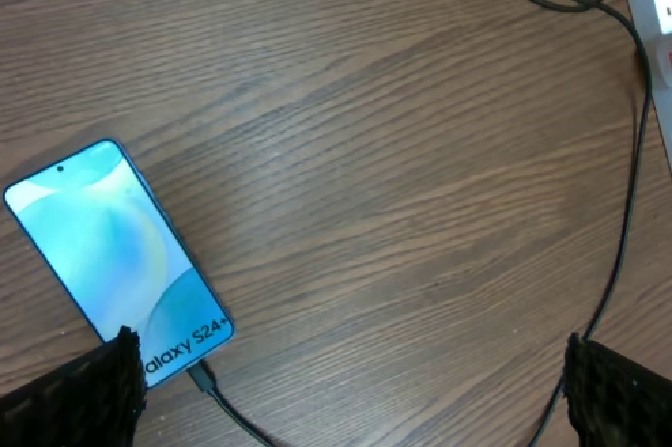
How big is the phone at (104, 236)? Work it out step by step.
Physical size: about 15.7 cm
Edges: (56, 163), (190, 364)
Apparent size = sqrt((190 - 56)^2 + (364 - 163)^2) = 242 px
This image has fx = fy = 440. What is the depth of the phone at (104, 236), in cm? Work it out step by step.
Depth = focal length * physical size / apparent size = 440 * 15.7 / 242 = 28.5 cm
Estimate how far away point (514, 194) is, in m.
0.380
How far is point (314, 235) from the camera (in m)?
0.331
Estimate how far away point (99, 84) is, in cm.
28.8
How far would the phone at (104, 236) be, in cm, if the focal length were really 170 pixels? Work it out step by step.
Depth = focal length * physical size / apparent size = 170 * 15.7 / 242 = 11.0 cm
